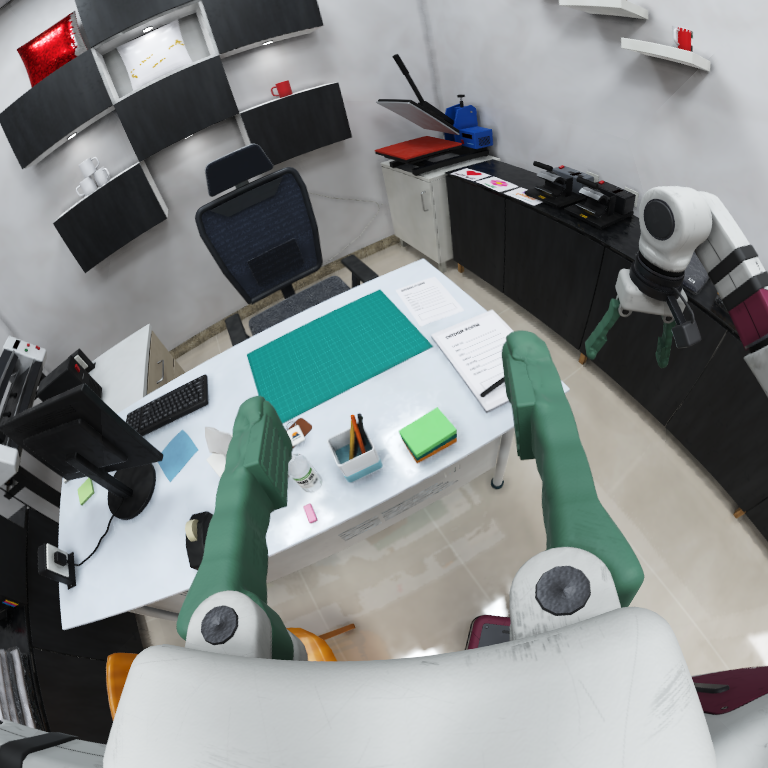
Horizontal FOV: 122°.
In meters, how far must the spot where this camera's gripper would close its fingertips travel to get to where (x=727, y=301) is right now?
0.399

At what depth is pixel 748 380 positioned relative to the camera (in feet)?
2.673

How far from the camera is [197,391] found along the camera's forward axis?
1035 millimetres

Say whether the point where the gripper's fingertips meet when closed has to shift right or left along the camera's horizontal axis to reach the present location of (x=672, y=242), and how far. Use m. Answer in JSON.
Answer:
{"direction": "right", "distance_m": 0.285}

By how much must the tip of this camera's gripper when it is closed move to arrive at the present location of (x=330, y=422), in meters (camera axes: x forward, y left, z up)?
(0.763, 0.137, -0.092)

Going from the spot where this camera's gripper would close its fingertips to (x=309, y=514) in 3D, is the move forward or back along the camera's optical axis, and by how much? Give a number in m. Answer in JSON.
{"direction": "forward", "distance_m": 0.605}

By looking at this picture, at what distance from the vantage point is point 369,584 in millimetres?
1292

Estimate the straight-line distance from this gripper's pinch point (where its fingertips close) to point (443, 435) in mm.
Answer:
648

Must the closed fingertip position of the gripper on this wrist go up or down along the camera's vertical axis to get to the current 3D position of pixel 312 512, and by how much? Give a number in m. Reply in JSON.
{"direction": "down", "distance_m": 0.275}

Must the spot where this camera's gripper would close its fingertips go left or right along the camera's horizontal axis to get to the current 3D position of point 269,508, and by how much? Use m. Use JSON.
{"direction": "left", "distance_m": 0.039}

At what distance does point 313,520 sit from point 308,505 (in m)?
0.038

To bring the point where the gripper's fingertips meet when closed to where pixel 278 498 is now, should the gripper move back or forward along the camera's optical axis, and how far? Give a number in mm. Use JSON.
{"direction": "back", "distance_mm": 24}

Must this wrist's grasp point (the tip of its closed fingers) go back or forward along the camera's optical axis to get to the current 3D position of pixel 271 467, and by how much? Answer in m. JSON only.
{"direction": "back", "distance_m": 0.024}

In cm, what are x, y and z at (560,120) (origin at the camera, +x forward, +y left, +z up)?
(142.1, -95.3, 142.3)

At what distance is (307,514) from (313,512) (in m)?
0.014

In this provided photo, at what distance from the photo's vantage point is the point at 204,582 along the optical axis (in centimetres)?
6.9

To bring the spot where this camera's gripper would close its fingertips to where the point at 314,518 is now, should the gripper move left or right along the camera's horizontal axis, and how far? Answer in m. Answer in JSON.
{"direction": "left", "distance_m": 0.152}

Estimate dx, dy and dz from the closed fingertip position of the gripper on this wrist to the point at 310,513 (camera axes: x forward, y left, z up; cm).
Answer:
(60.6, 16.2, -27.7)

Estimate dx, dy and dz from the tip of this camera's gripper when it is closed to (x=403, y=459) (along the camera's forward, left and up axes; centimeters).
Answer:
(66.2, -4.2, -16.4)
